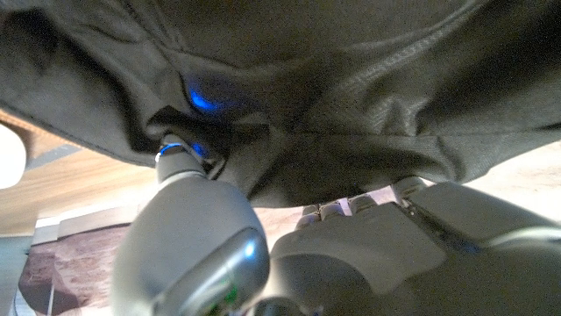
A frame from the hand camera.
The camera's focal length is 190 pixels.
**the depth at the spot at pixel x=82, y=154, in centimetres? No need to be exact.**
25 centimetres, roughly.

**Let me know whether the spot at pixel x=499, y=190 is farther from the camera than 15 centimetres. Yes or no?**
yes

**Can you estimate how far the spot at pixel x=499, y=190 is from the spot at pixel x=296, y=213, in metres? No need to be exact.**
That's roughly 0.24 metres.

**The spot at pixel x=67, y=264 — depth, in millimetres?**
I'd say 427 millimetres.

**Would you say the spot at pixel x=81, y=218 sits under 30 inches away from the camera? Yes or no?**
yes

